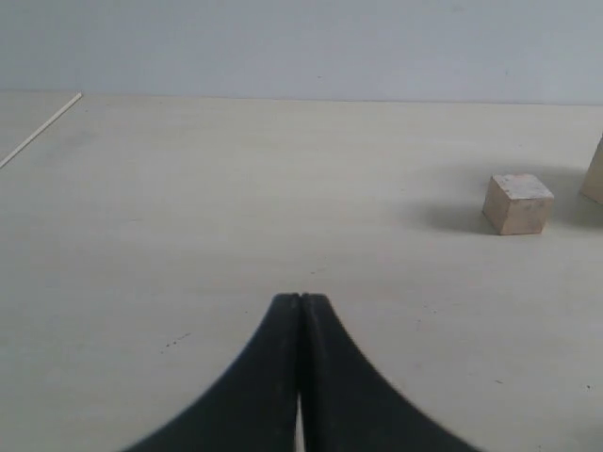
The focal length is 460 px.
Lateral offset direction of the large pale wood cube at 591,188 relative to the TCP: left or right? Right.
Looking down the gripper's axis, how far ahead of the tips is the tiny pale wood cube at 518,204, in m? About 0.274 m.
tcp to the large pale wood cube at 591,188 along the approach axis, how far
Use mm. About 338 mm.
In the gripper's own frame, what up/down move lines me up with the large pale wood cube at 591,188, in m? Down by 0.075 m.
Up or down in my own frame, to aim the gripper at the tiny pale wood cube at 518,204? Down.
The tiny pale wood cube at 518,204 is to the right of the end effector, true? Yes.
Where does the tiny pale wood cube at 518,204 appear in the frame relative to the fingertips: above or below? Above.
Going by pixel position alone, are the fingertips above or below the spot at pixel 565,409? Above.
